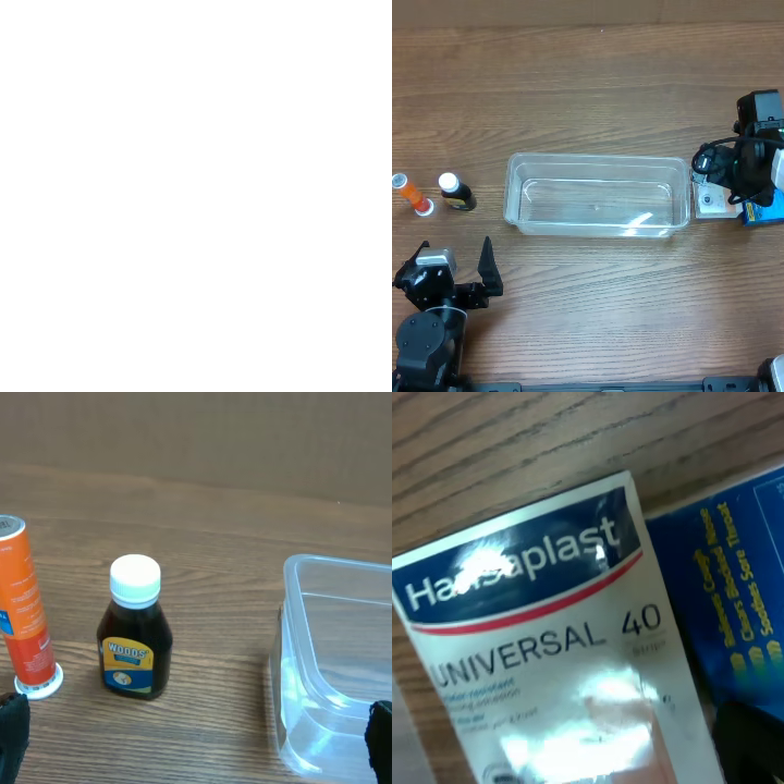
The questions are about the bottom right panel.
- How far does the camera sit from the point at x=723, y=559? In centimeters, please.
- ~10.2 centimeters.
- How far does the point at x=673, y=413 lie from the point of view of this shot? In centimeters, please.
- ~12.0 centimeters.
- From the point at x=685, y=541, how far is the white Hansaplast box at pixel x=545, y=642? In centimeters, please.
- ~4.9 centimeters.
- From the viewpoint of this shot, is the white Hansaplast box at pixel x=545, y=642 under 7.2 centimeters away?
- No.
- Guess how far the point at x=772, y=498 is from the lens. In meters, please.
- ~0.099 meters.
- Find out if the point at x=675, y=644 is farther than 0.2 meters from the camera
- No.
